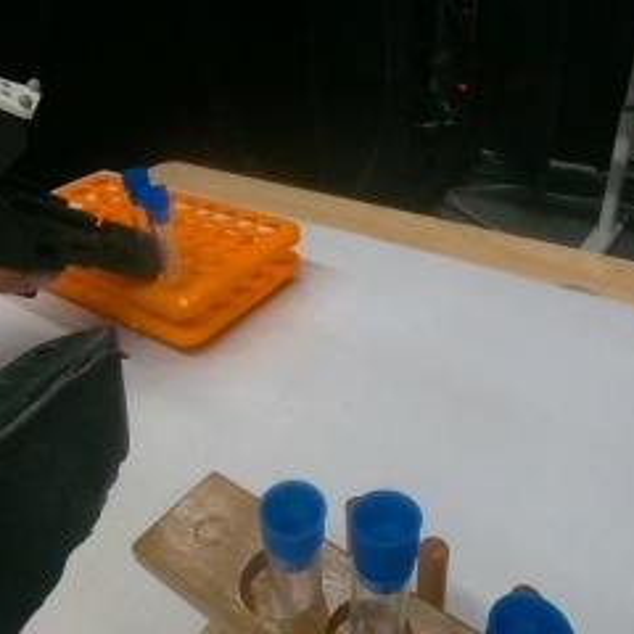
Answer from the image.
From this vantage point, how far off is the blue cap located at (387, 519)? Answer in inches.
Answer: 5 inches.
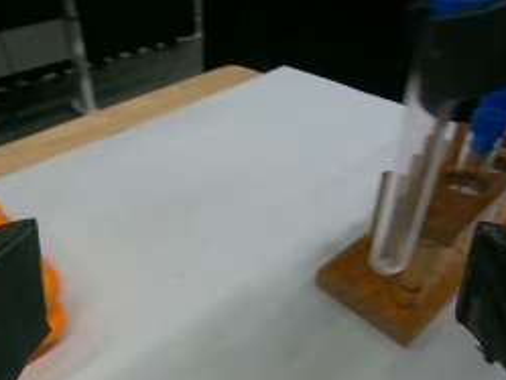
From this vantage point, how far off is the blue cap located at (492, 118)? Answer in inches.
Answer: 8 inches.
